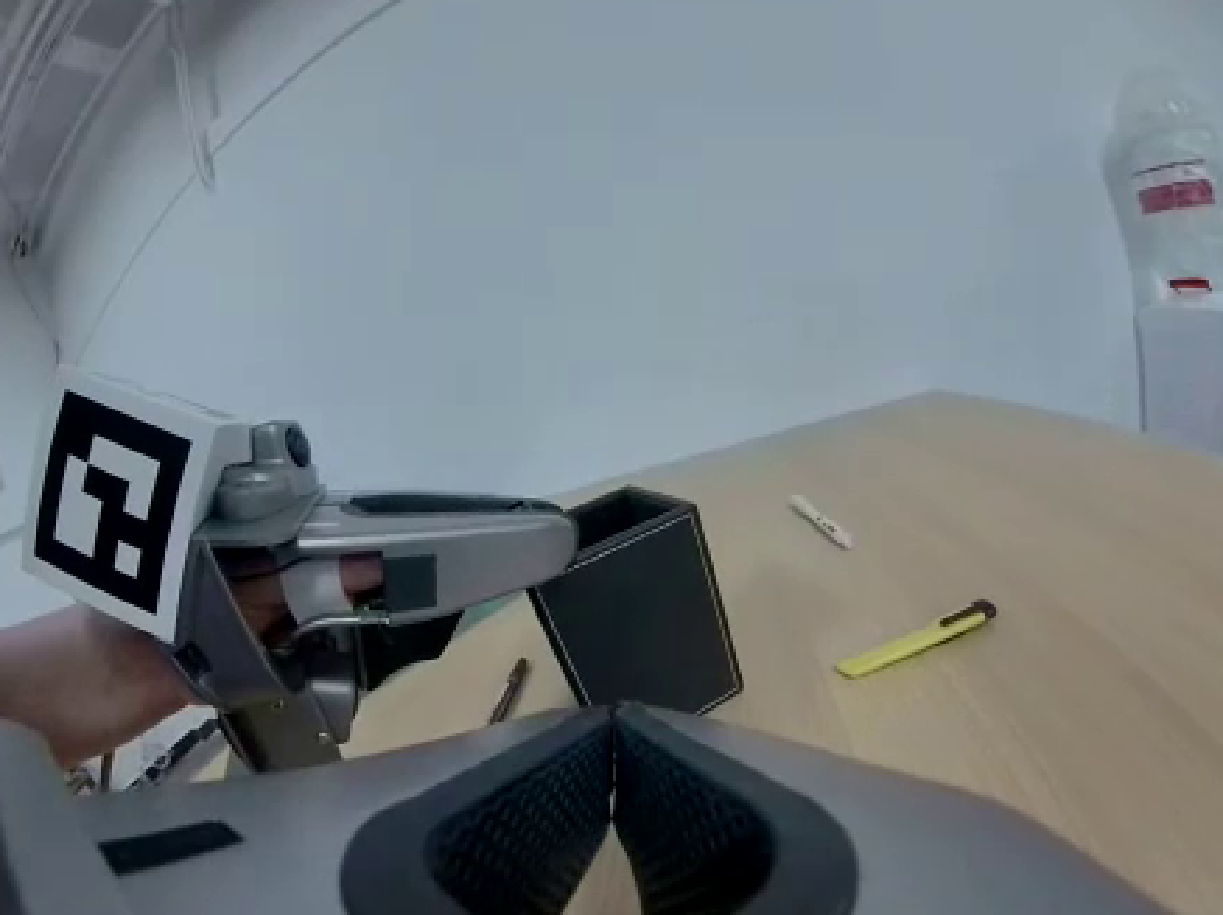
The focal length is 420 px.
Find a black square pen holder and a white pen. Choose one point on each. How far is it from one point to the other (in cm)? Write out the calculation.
Black square pen holder: pixel (642, 608), depth ≈ 19.0 cm
White pen: pixel (821, 521), depth ≈ 37.8 cm
Difference across the image ≈ 18.6 cm
Depth difference = 37.8 − 19.0 = 18.8 cm
Distance = √(difference across the image² + depth difference²) = √(18.6² + 18.8²) = 26.4 cm
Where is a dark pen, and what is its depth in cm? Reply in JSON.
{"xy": [510, 692], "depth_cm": 28.2}
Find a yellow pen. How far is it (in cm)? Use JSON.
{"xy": [916, 642], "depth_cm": 19.8}
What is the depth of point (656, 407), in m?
0.85
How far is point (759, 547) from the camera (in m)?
0.38
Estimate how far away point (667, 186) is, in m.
0.72
